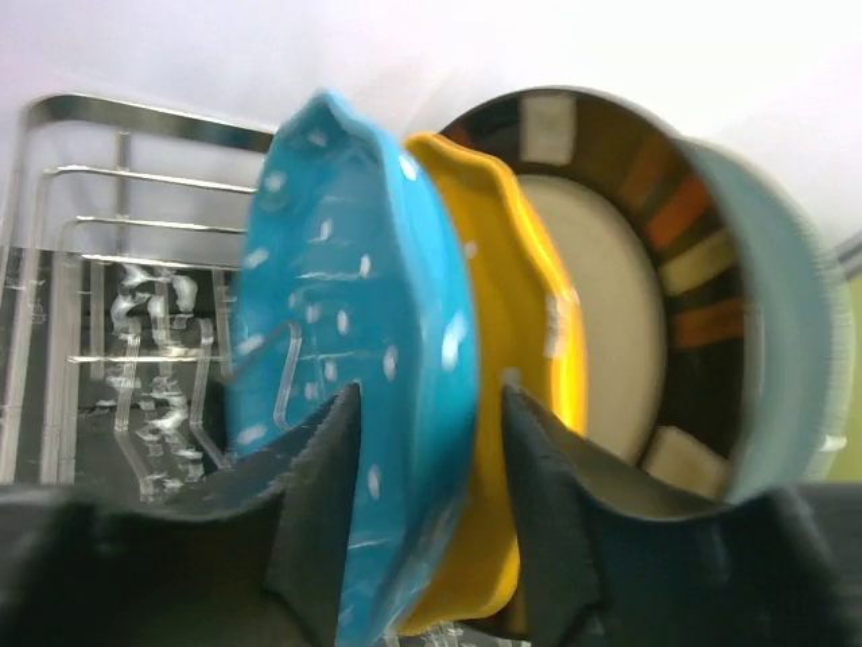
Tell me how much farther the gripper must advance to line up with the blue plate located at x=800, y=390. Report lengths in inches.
roughly 1.1 inches
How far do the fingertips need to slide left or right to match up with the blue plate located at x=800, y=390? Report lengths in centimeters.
right by 13.8 centimeters
